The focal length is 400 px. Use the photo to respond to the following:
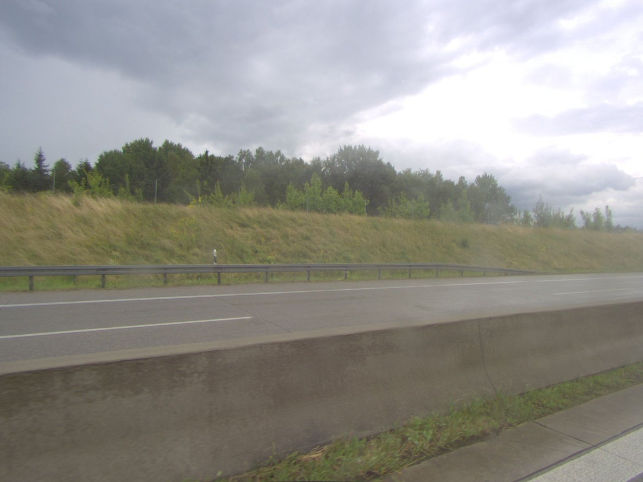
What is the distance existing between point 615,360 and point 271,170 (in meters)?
70.7

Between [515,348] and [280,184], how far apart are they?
2477 inches

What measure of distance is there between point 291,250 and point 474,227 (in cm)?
1995

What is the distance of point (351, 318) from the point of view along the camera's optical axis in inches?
336

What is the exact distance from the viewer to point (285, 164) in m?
65.5

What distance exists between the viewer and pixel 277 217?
25099 millimetres

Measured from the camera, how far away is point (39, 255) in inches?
625

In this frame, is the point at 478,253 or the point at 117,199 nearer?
the point at 117,199

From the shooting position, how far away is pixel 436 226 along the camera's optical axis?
32626 millimetres

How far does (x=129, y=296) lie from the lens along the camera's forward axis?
1071 cm

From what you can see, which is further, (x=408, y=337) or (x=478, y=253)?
(x=478, y=253)

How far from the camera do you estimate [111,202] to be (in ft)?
67.8

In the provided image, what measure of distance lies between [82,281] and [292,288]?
7.87 meters

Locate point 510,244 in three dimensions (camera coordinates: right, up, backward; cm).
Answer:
(1633, -29, -3442)

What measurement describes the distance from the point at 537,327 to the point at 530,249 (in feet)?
110

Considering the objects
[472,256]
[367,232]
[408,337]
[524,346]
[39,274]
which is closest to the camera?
[408,337]

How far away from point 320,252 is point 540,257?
70.7 ft

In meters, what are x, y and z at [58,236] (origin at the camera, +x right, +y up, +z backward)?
(-11.57, 0.20, -17.18)

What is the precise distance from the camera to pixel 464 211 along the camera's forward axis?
39260mm

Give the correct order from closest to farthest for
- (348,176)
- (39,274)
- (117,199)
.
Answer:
(39,274) < (117,199) < (348,176)

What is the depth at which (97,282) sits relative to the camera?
44.2ft

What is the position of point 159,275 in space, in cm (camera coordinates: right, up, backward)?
(-710, -145, -1716)

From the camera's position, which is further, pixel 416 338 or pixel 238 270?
pixel 238 270
